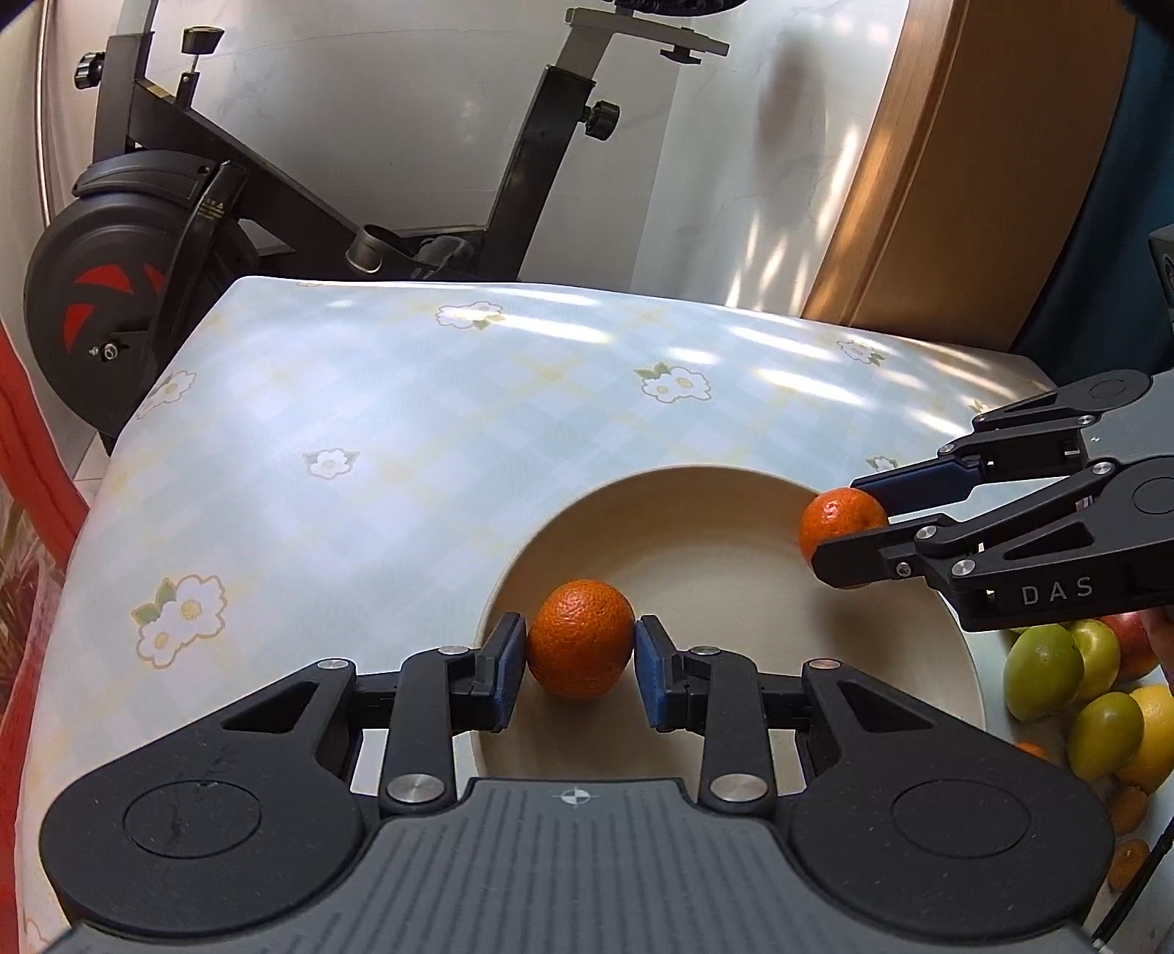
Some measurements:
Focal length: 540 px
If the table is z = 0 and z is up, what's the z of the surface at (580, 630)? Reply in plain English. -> Measured up from the table, the surface at (580, 630) is at 50 mm.
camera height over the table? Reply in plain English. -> The camera is 176 mm above the table.
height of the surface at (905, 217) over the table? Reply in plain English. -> Relative to the table, the height of the surface at (905, 217) is 111 mm.
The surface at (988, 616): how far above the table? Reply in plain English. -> The surface at (988, 616) is 88 mm above the table.
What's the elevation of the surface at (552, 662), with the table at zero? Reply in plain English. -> Measured up from the table, the surface at (552, 662) is at 42 mm.
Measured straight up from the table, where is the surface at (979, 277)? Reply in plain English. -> The surface at (979, 277) is 80 mm above the table.
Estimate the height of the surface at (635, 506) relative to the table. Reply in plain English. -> The surface at (635, 506) is 20 mm above the table.
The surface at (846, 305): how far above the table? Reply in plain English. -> The surface at (846, 305) is 0 mm above the table.
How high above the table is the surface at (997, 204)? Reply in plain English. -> Measured up from the table, the surface at (997, 204) is at 170 mm.
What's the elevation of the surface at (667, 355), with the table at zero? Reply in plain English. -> Measured up from the table, the surface at (667, 355) is at 0 mm.
